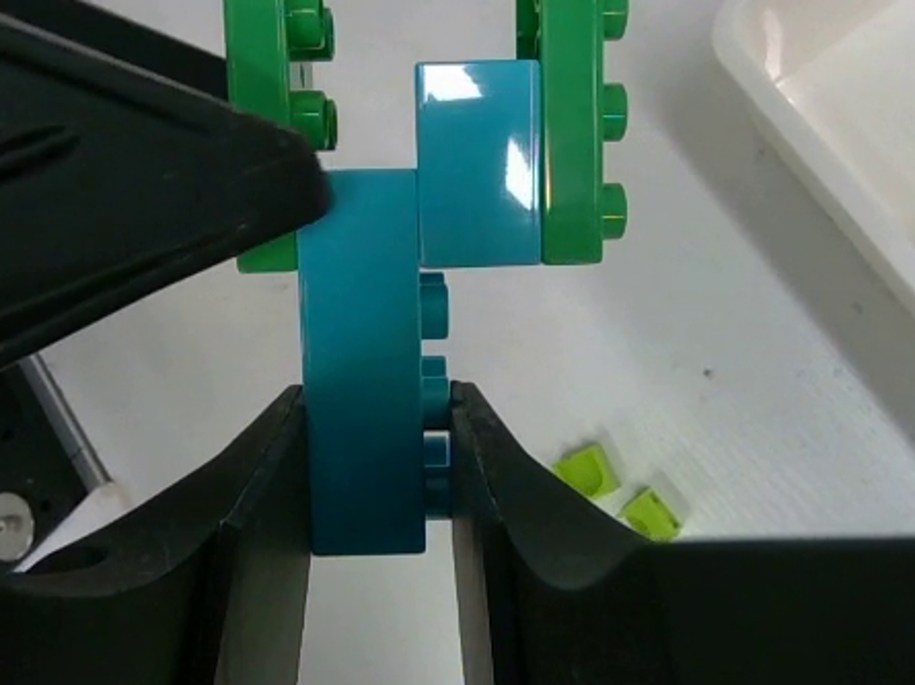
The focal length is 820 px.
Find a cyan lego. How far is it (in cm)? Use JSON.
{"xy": [480, 105], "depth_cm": 12.2}
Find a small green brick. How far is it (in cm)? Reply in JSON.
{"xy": [584, 470], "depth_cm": 26.5}
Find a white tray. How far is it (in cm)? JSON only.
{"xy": [895, 52], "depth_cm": 24.7}
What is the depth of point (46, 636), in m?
0.045
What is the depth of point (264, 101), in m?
0.122
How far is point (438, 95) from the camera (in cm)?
12.2
